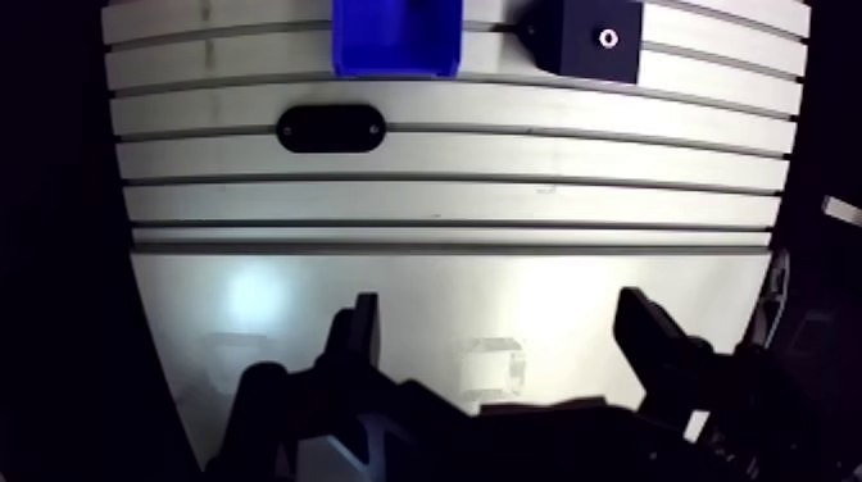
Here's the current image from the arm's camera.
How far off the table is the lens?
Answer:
About 0.470 m.
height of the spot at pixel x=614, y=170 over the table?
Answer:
About 0.000 m.
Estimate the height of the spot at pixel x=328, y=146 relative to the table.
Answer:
About 0.021 m.
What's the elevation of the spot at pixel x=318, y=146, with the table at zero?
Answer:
About 0.020 m.
